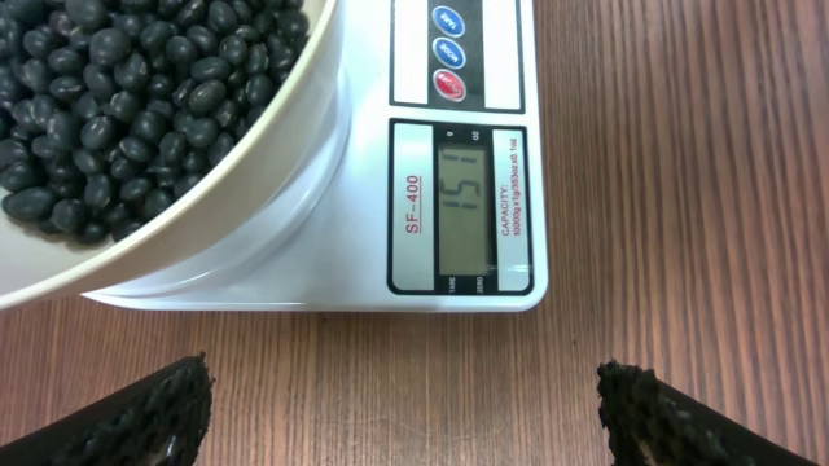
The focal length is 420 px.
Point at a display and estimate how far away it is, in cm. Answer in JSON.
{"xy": [464, 259], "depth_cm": 15.8}
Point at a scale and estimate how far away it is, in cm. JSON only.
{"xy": [398, 228], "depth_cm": 15.6}
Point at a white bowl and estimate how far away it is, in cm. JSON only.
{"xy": [42, 256], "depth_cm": 12.6}
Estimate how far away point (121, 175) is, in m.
0.125
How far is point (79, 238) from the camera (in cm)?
12.9
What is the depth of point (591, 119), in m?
0.189
